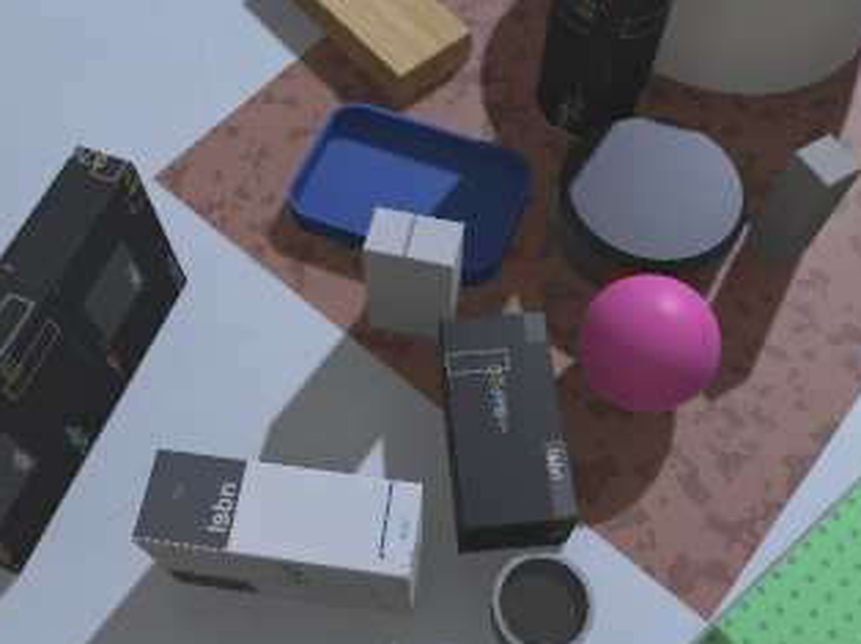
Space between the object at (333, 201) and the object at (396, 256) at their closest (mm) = 10 millimetres
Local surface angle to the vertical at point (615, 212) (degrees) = 90 degrees
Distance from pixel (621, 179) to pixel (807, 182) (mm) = 77 millimetres
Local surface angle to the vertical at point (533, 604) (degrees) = 90 degrees
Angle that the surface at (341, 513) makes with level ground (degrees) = 0 degrees
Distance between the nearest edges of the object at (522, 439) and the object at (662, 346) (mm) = 14 millimetres
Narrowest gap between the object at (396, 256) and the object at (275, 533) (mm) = 86 millimetres
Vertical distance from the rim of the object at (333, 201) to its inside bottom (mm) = 12 millimetres
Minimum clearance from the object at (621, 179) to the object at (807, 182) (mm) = 7 millimetres
